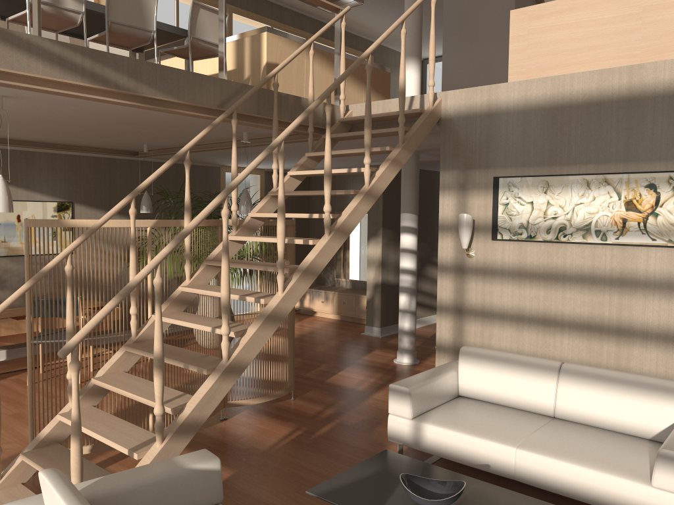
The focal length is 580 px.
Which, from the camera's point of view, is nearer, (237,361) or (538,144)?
(237,361)

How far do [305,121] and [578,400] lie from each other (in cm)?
309

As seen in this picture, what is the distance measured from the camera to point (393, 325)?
8.29m

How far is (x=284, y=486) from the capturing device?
3632 millimetres

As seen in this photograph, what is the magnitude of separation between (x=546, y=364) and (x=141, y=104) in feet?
10.5

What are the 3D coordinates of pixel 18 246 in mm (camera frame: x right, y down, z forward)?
(-3605, -71, 6612)

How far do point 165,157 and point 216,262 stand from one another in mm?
3992

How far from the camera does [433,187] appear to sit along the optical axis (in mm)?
8957

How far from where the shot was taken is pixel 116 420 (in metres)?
3.33

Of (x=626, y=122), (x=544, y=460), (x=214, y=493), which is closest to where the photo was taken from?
(x=214, y=493)

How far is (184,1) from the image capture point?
26.6 feet

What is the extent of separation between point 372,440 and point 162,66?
10.1 feet

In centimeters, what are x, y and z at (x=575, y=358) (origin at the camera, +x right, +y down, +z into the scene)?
(170, 75, 416)

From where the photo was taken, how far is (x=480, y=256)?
4.61 meters

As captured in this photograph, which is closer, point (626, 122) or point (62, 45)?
point (62, 45)

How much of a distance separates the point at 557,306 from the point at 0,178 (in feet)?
13.2

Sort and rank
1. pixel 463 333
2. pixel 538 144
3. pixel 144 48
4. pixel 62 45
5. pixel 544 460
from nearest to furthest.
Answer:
pixel 544 460 < pixel 62 45 < pixel 538 144 < pixel 463 333 < pixel 144 48

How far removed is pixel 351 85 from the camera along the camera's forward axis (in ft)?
23.5

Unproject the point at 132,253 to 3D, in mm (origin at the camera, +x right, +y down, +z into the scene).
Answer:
(-1315, 6, 3756)

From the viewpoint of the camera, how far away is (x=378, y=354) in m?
7.05

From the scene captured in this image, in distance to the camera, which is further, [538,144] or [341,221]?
[538,144]

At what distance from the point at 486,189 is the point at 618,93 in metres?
1.12

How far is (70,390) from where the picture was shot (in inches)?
137
